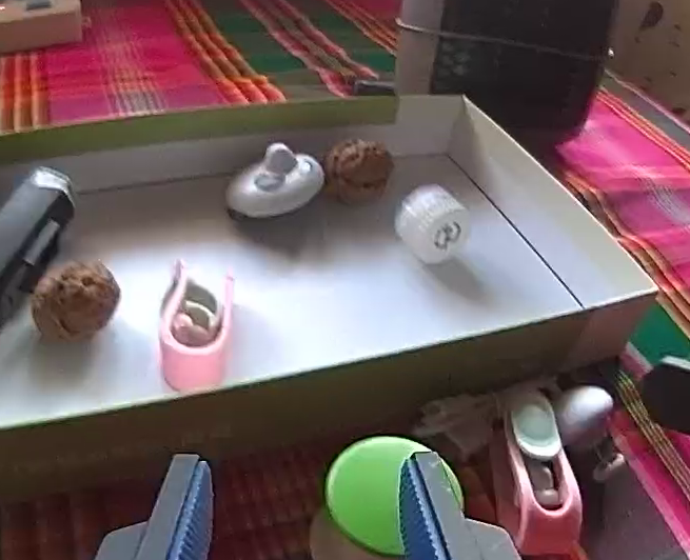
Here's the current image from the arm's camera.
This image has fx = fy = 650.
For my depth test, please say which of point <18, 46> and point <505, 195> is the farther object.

That's point <18, 46>.

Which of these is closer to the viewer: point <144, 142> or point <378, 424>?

Closer: point <378, 424>

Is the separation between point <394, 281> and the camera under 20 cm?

No.

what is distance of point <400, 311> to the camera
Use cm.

That's 24.0 cm.

